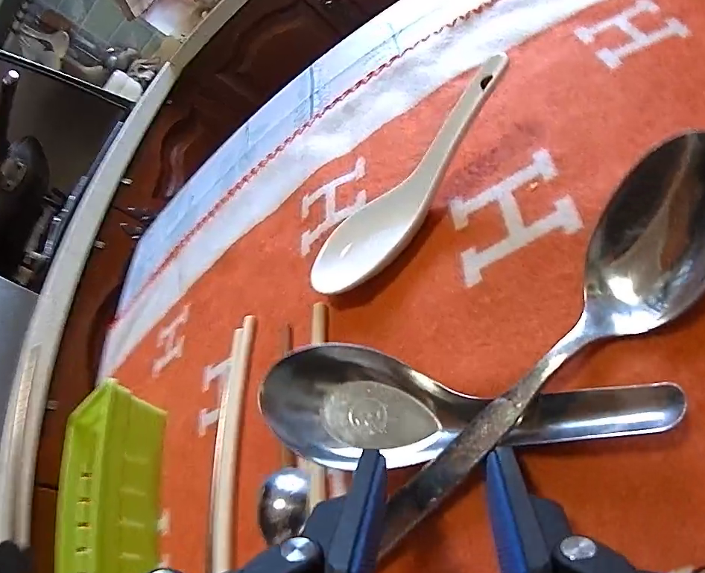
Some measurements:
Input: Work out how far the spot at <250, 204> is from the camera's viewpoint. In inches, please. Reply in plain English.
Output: The spot at <250, 204> has a depth from the camera of 12.7in.
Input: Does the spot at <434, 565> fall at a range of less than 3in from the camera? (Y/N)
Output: N
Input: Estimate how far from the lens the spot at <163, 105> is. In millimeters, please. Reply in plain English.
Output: The distance between the lens and the spot at <163, 105> is 790mm.
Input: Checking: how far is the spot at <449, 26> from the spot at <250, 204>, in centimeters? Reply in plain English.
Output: The straight-line distance between the spot at <449, 26> and the spot at <250, 204> is 18.2cm.
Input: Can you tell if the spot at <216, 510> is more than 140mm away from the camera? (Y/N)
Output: Y
